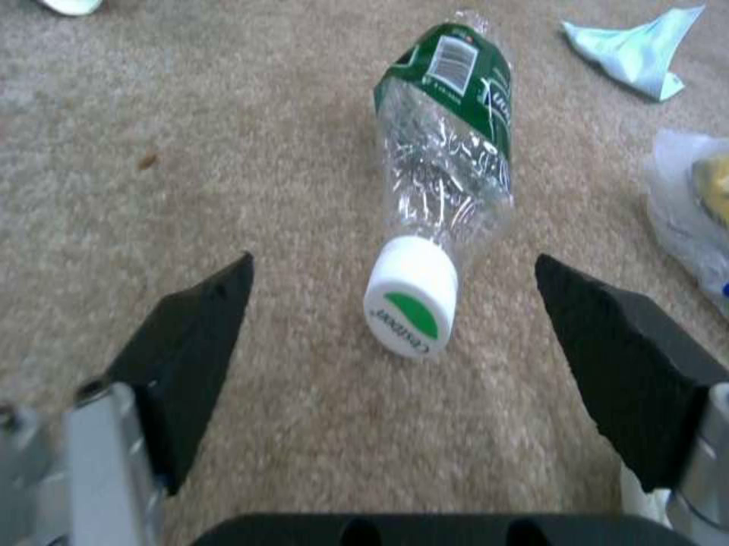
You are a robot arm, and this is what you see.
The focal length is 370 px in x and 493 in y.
the bottle at pixel (447, 174) observed depth (millimeters) ... 167
the surface at (293, 384) distance from lens (millimeters) ... 136
the surface at (537, 132)-the surface at (674, 366) closer to camera ... surface at (674, 366)
the bottle at pixel (447, 174)–the surface at (293, 384) distance (millimeters) ... 96
range to the surface at (474, 307) (millimeters) ... 170
